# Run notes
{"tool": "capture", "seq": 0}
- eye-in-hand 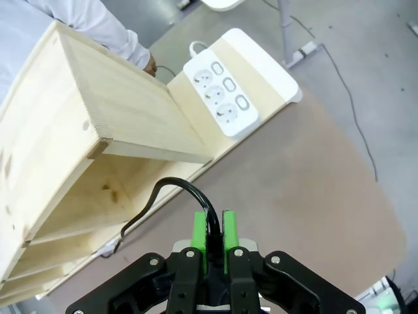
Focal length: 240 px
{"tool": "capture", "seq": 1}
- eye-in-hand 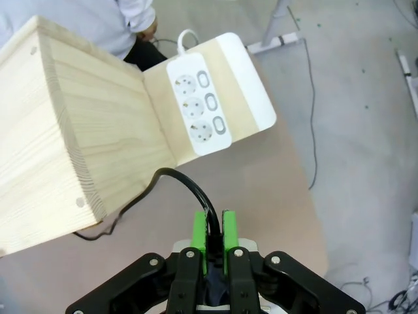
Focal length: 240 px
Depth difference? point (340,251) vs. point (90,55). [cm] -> 121.5 cm more distance.
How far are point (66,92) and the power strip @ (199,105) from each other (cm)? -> Somewhere around 24.4 cm.
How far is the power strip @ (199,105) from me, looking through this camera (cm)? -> 39.4 cm, roughly.
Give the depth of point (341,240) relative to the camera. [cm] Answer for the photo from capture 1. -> Close to 144.8 cm.
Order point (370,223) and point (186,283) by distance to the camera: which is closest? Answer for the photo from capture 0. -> Point (186,283) is closer to the camera.
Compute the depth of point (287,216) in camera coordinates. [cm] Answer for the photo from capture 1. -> Depth: 49.6 cm.
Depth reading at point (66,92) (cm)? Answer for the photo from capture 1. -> Depth: 17.9 cm.
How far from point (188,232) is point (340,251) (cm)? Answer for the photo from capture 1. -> Roughly 145.9 cm in a straight line.
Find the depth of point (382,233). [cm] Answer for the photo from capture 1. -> That's 141.3 cm.
